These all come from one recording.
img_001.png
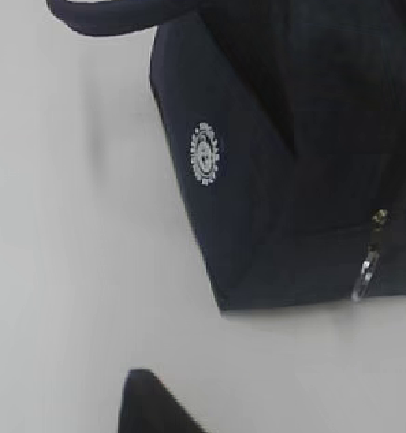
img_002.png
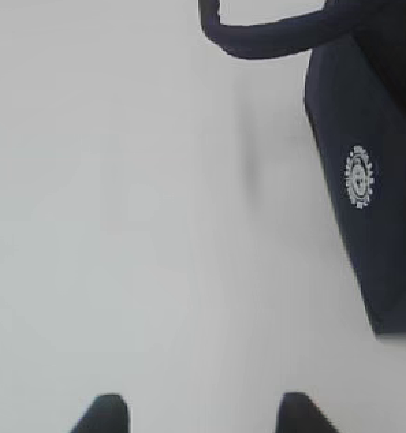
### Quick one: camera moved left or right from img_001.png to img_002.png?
left

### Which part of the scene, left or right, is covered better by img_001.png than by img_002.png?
right

